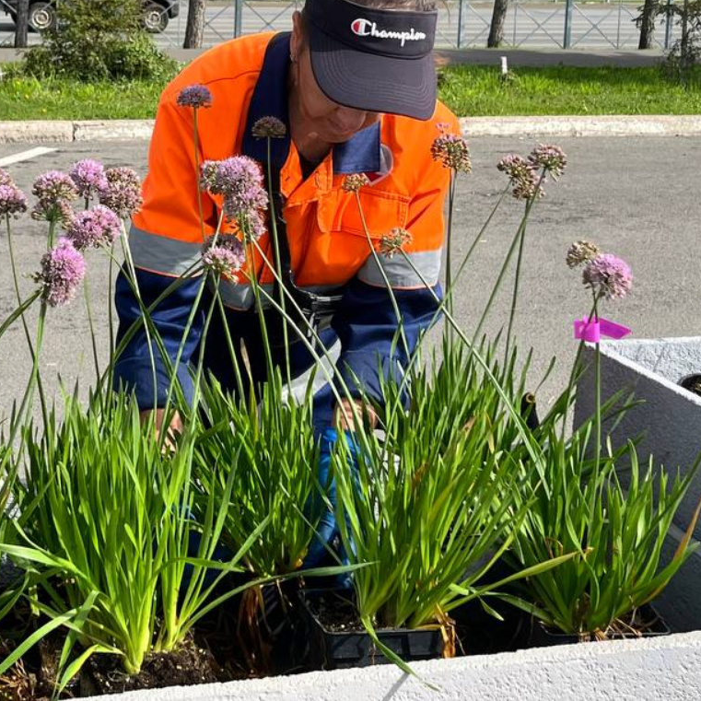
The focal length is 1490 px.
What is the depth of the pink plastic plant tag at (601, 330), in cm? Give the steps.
Edge pixels: (573, 330), (631, 330)
Physical size ≈ 14.1 cm
Size in pixels = 631 - 573 = 58 px
Distance from the camera = focal length * physical size / size in pixels = 1490 * 14.1 / 58 = 362.2 cm
